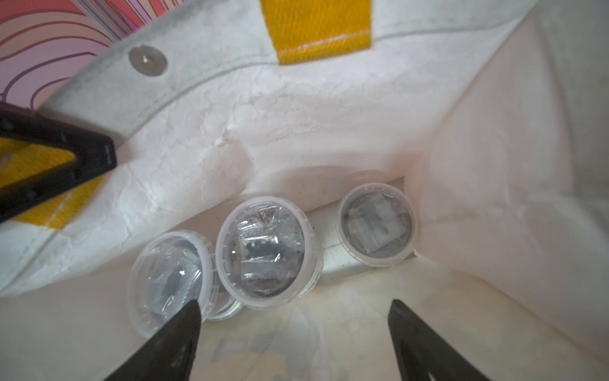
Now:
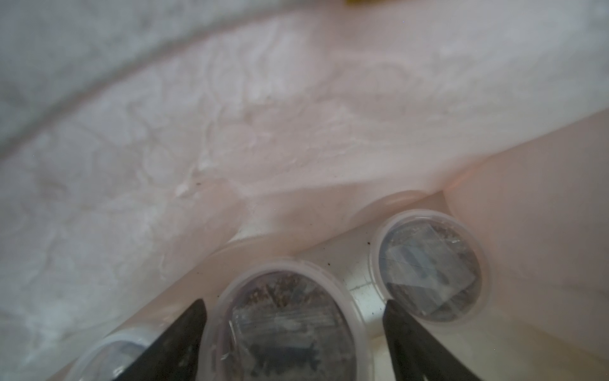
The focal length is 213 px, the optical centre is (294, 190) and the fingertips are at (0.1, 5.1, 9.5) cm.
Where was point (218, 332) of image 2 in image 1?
[227, 238]
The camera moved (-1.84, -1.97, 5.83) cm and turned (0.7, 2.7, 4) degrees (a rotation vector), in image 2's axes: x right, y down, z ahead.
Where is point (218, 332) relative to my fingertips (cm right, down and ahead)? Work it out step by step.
Match in image 1: (227, 238)
Lens distortion: small
With the camera's turn undone = (227, 238) rotated by (-0.7, -2.7, -4) degrees = (219, 247)
Disparity in y = 247 - 332 = -85 px
Pixels from centre = 247 - 190 = 57 px
Depth = (focal length * move down - pixels from centre * move ahead) / disparity = (213 * (-1.97) - 57 * 5.83) / (-85) = (-419.61 - 332.31) / (-85) = -751.92 / (-85) = 8.8 cm
Right of the camera ~ -3.1 cm
Down from the camera ~ 5.5 cm
From the fingertips = (right, down, depth) - fingertips = (-3.1, 5.5, 8.8) - (0.1, 5.1, 9.5) = (-3.2, 0.4, -0.7) cm
Between the fingers? maybe
